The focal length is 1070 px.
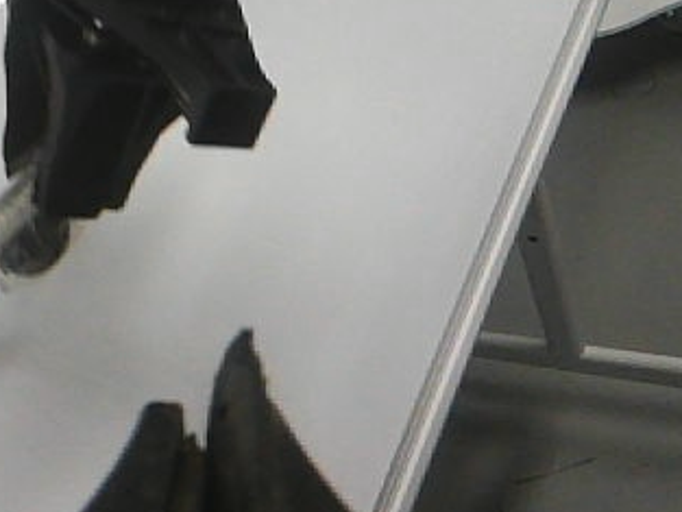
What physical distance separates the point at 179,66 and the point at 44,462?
0.190 meters

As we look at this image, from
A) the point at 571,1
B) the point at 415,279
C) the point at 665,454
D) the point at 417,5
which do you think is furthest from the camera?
the point at 665,454

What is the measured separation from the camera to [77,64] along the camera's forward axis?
29.7 cm

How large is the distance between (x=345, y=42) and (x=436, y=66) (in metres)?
0.059

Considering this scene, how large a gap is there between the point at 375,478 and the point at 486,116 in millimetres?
208

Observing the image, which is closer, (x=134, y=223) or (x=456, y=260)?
(x=134, y=223)

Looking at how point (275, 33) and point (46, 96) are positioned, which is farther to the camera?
point (275, 33)

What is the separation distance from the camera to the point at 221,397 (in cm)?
11.8

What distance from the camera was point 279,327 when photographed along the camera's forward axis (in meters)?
0.468

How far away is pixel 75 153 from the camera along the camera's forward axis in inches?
12.63

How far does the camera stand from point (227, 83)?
0.267m

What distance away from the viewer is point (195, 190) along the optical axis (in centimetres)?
46.0

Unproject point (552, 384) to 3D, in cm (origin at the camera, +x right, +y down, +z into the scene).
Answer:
(26.5, 16.3, 140.7)

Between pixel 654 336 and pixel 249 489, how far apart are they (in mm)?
1377

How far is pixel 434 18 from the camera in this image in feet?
1.866

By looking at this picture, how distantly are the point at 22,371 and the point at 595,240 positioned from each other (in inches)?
49.05

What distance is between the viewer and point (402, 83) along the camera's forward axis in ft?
1.787

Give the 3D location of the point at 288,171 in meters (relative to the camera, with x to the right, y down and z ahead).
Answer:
(-0.024, -0.039, 0.490)

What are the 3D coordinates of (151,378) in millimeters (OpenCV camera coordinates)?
(-76, 49, 427)

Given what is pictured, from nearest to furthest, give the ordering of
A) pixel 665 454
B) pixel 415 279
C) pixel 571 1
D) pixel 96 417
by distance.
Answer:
1. pixel 96 417
2. pixel 415 279
3. pixel 571 1
4. pixel 665 454

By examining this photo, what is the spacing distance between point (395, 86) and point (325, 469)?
0.196 meters

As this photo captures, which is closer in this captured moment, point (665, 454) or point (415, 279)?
point (415, 279)

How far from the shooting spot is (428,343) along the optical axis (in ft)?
1.692
